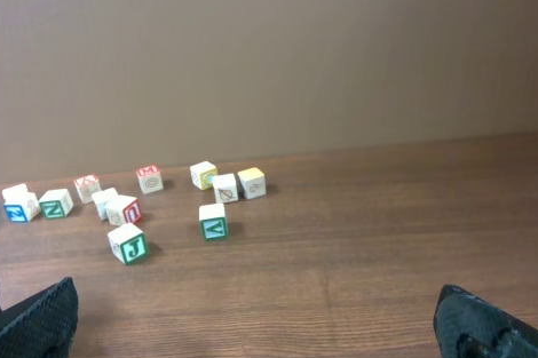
The forward distance from the fingertips along the gripper's pointing direction to the green-edged cube at [128, 243] is two hundred sixty-two millimetres.
From the fingertips, the distance to the pale cube at [251, 176] comes to four hundred twenty millimetres.
The side offset from the fingertips to the green-edged cube at [128, 243] works out to one hundred forty-two millimetres to the left.
